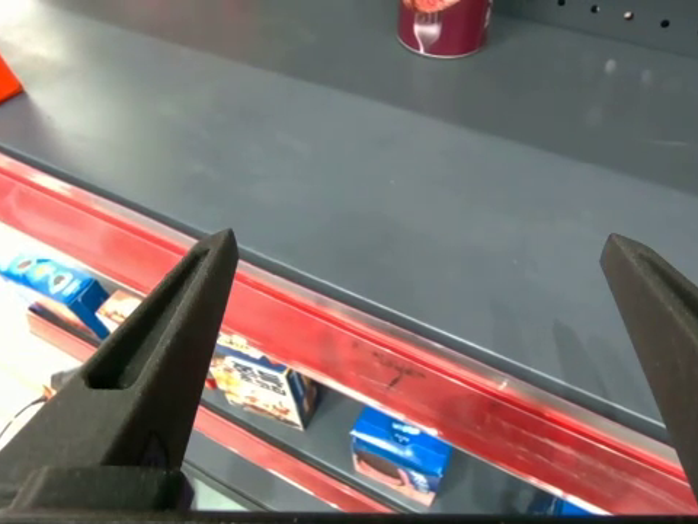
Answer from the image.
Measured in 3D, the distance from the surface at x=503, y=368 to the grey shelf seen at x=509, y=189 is 104 mm.
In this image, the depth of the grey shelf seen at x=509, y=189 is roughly 252 mm.
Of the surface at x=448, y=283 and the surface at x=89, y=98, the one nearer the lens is the surface at x=448, y=283.
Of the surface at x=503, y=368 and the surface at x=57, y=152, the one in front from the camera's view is the surface at x=503, y=368.
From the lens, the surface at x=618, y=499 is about 189 mm away.
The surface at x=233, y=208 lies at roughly 258 mm from the camera.
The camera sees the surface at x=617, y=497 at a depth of 188 mm.
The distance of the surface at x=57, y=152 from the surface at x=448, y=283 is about 247 mm.
